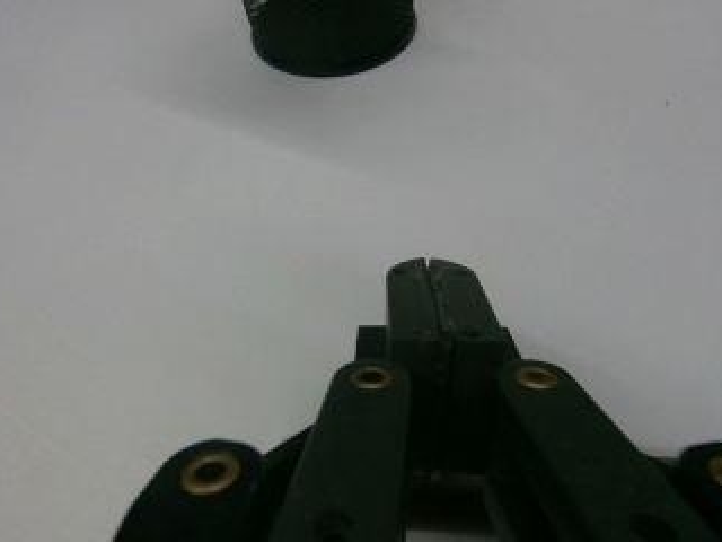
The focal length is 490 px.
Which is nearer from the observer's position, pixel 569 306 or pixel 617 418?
pixel 617 418

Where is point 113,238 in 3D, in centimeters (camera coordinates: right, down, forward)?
(-8.9, -1.2, 18.0)

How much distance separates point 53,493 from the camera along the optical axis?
0.430ft

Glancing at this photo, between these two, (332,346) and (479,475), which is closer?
(479,475)

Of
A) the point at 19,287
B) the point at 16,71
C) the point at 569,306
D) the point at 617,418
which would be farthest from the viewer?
the point at 16,71

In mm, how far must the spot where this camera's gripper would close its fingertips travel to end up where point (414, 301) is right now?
27

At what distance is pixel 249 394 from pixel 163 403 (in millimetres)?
25

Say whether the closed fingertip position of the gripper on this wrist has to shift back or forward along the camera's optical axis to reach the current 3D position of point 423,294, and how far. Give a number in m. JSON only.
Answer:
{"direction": "back", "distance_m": 0.025}

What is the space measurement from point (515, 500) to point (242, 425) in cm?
8.9

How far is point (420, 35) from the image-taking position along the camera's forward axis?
0.239 metres

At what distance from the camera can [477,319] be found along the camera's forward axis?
79 millimetres

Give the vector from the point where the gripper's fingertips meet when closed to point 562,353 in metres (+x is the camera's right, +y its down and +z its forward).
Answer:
(0.044, 0.015, 0.027)

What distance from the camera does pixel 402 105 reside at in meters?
0.209

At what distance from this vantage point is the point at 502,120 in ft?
0.647

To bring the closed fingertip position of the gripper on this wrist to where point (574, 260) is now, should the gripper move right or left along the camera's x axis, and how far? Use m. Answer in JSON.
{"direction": "right", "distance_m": 0.055}

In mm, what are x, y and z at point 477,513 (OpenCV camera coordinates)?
(21, 43, 86)

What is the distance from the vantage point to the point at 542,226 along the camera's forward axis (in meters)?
0.165

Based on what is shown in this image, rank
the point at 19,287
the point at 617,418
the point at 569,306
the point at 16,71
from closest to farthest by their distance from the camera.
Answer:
the point at 617,418 < the point at 569,306 < the point at 19,287 < the point at 16,71

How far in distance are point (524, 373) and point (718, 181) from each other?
0.151 metres

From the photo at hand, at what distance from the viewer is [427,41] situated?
0.235 metres

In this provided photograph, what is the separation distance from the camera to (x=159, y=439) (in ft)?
0.448

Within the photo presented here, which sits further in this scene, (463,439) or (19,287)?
(19,287)

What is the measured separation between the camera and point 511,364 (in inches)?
2.86

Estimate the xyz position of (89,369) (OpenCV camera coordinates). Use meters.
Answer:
(-0.082, 0.030, 0.151)

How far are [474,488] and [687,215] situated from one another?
0.436 feet

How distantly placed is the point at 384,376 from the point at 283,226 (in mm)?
114

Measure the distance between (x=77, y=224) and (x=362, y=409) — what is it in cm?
16.5
